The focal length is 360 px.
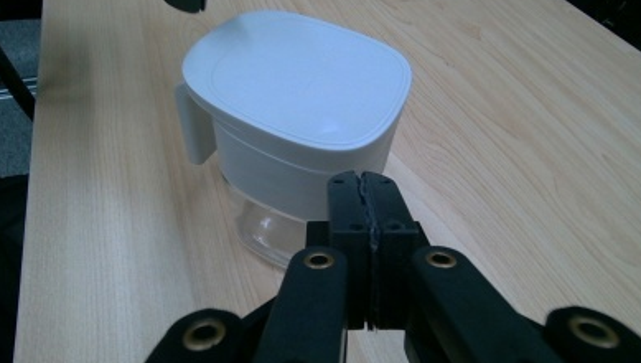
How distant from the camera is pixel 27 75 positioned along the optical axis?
1.24m

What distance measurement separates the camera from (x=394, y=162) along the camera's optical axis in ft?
0.88

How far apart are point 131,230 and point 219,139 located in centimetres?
11.2

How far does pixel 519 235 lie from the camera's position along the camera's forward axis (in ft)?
0.79

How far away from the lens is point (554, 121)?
1.027 feet

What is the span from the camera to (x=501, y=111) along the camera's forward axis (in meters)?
0.31

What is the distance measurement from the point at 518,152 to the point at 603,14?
1609 millimetres

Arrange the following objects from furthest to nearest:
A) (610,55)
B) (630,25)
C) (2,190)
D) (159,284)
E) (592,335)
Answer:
1. (630,25)
2. (610,55)
3. (2,190)
4. (159,284)
5. (592,335)

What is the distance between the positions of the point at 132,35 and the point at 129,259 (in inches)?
8.81

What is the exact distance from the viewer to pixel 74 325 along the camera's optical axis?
0.605 feet

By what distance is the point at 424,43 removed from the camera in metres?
0.36

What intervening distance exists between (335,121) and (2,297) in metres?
0.27

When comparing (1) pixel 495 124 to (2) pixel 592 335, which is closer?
(2) pixel 592 335

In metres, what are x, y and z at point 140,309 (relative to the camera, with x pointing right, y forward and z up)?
(-0.095, 0.192, -0.068)

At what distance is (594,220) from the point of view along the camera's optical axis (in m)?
0.25

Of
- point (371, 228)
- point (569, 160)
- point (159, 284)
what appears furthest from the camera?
point (569, 160)

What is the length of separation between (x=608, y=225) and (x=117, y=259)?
12.85 inches

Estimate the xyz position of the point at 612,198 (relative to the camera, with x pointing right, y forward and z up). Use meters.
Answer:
(0.222, 0.265, -0.013)

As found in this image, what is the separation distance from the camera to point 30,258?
0.665 ft

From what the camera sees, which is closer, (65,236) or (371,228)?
(371,228)

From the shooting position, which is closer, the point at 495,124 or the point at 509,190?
the point at 509,190

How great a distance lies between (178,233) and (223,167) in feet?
0.26

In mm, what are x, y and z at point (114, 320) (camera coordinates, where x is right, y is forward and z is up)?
(-107, 187, -72)
